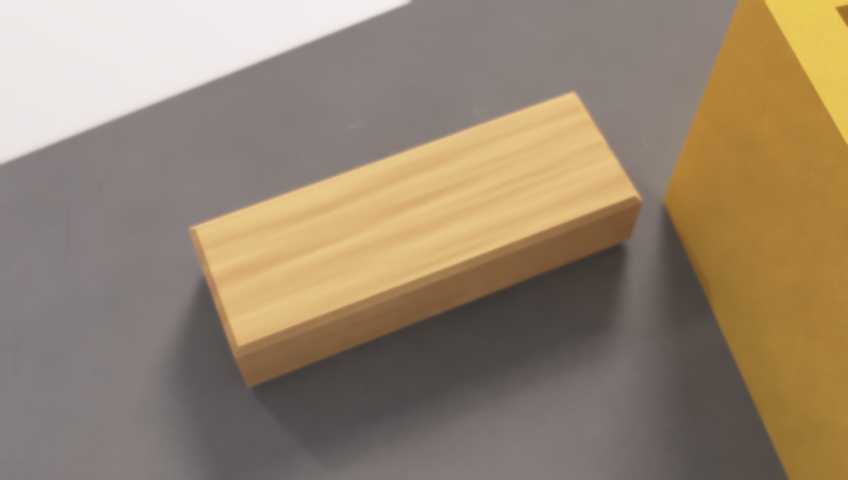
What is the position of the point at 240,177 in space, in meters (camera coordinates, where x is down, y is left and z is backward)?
(-0.015, 0.045, -0.244)

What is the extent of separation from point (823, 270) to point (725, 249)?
3.8 cm

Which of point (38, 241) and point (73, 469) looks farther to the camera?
point (38, 241)

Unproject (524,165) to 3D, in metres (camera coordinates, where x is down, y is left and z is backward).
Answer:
(-0.016, -0.022, -0.222)

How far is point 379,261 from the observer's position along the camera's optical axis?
0.211m

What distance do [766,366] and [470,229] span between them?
6.7 centimetres

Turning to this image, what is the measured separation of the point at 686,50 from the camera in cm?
26.3

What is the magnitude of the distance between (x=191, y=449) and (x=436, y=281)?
6.2 centimetres

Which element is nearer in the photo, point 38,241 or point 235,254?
point 235,254

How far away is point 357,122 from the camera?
25.2 cm

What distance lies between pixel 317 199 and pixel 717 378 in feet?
0.312

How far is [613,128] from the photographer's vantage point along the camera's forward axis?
251mm

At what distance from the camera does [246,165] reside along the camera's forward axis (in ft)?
0.807

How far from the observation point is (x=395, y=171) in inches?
8.74

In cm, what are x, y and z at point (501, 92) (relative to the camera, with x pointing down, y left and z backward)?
(-3.8, -2.0, -25.6)

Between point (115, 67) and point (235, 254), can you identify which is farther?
point (115, 67)

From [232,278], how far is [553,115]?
81mm

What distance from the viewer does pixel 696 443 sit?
21.1cm

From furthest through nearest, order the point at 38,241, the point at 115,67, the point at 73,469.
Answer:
1. the point at 115,67
2. the point at 38,241
3. the point at 73,469

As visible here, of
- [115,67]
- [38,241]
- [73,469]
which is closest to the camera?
[73,469]

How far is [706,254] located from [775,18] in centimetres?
6.6

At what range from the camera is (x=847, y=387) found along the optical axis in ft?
0.575

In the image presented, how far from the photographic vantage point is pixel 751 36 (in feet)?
0.589
